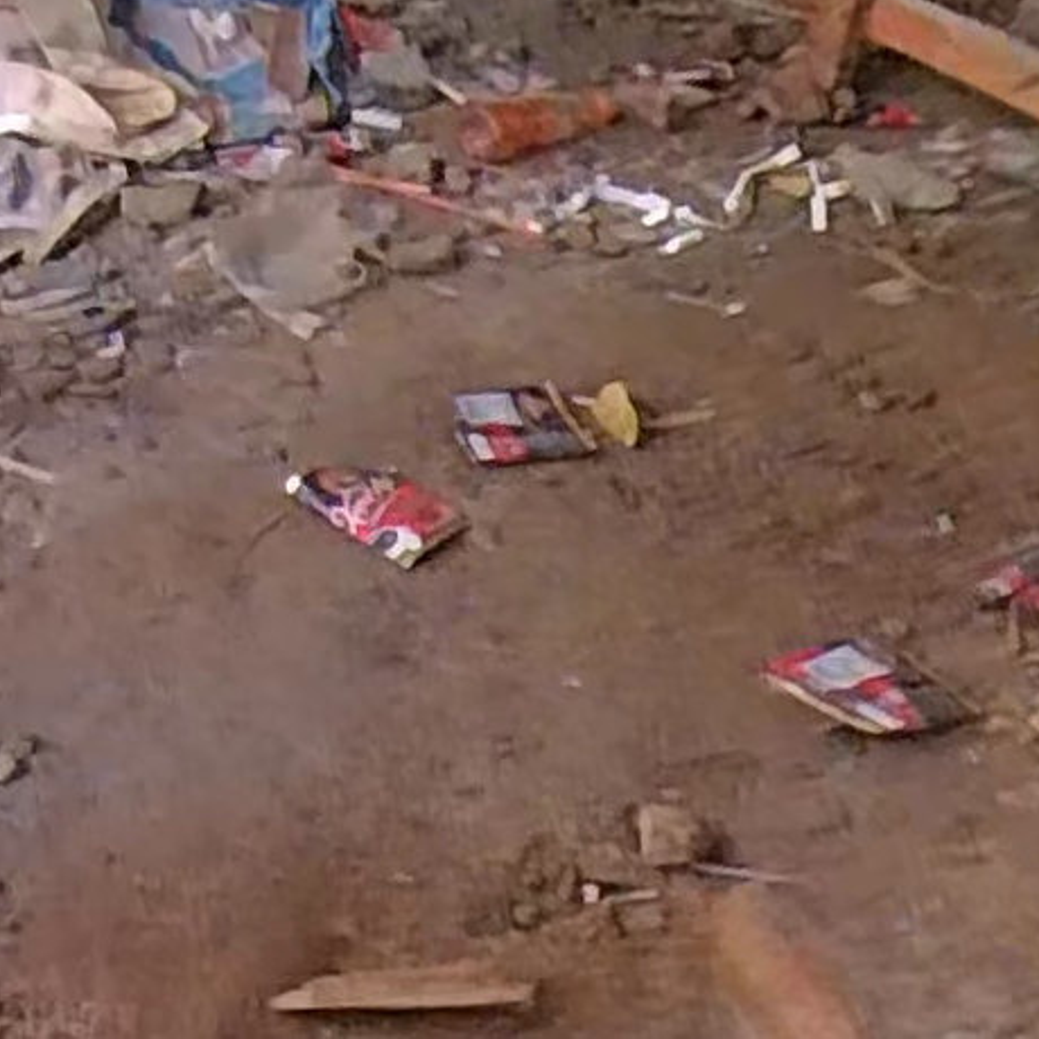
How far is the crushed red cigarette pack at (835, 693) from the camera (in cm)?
91.8
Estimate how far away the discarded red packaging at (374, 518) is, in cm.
102.1
